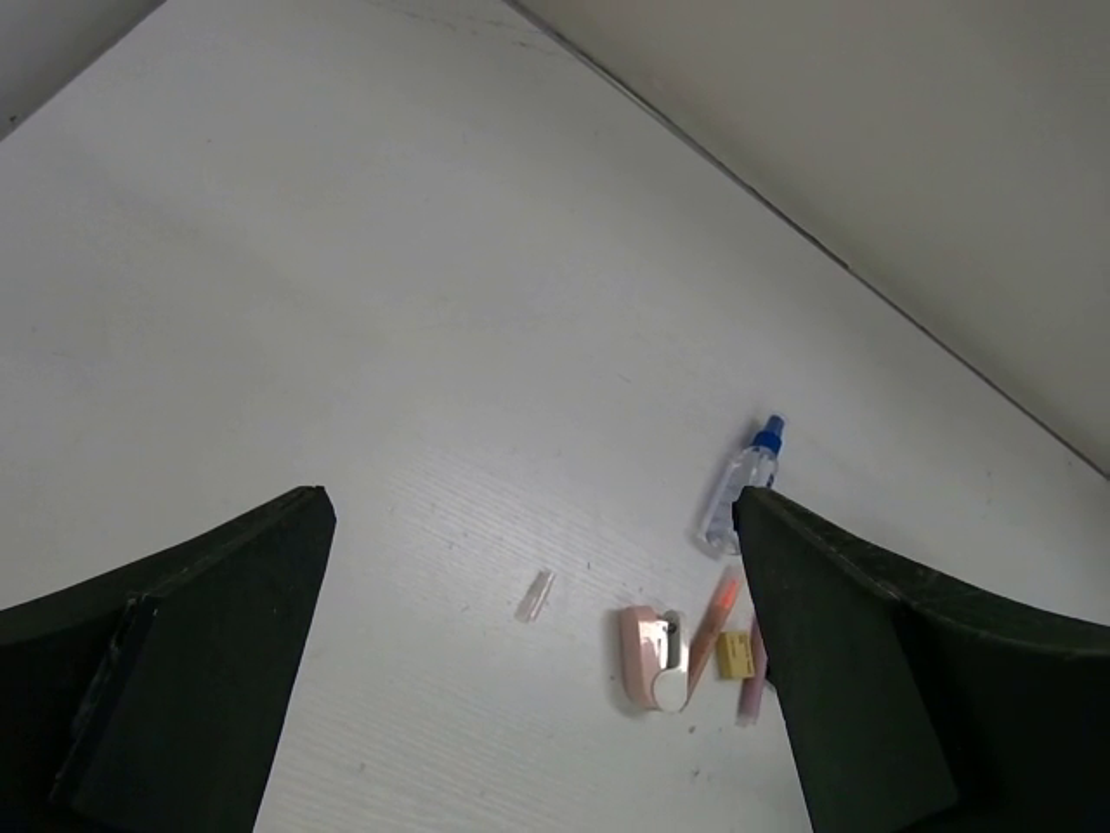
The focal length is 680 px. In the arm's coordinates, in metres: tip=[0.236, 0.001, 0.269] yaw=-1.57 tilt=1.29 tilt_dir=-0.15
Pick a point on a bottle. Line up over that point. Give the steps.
Bottle: at (750, 467)
Going straight down, the gripper lands at: (328, 612)
Offset right in the image ≈ 0.296 m
Offset up in the image ≈ 0.118 m
Image right, in the arm's axes = (cos(yaw), sin(yaw)) = (cos(-1.57), sin(-1.57)) = (0.001, -1.000)
Image up, in the arm's axes = (-sin(yaw), cos(yaw)) = (1.000, 0.001)
Move = offset right * image right + offset up * image up = 0.296 * (0.001, -1.000) + 0.118 * (1.000, 0.001) = (0.118, -0.296) m
New position = tip + move = (0.236, 0.001) + (0.118, -0.296) = (0.354, -0.295) m
Length of the move = sqrt(0.118^2 + (-0.296)^2) = 0.319 m
Lined up to begin with (within 0.02 m)? 0.319 >= 0.02, so no
